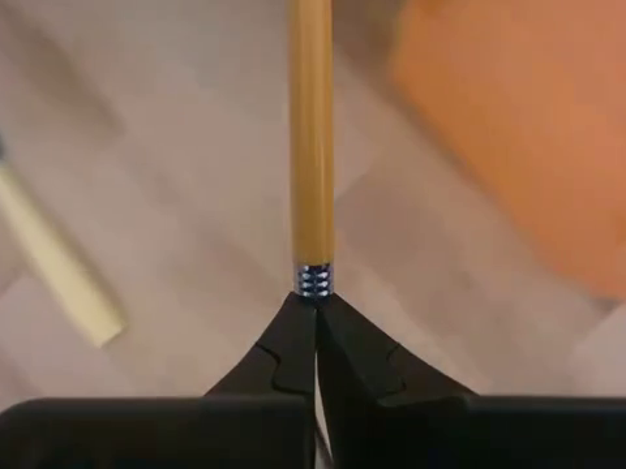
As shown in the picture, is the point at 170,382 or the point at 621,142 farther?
the point at 621,142

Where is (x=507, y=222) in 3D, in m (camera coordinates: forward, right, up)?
(0.242, 0.107, 0.007)

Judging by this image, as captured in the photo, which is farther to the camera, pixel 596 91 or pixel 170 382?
pixel 596 91

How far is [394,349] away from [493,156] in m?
0.196

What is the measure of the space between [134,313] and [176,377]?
0.137 feet

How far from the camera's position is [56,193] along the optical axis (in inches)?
8.47

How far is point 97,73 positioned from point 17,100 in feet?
0.147

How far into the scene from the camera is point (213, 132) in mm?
223

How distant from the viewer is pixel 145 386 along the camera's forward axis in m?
0.224

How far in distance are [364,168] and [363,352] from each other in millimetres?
171

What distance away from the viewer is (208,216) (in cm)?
22.5

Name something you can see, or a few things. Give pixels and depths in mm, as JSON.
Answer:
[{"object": "wood-handled spoon", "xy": [312, 130], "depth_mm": 91}]

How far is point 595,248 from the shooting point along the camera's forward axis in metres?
0.248

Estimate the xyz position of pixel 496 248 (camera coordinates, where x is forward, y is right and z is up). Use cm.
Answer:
(24.3, 10.1, -0.8)

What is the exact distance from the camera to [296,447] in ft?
0.116

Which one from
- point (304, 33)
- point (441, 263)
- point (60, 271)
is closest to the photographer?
point (304, 33)

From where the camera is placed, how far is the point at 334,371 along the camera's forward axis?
0.271 ft

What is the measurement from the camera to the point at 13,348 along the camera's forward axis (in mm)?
215
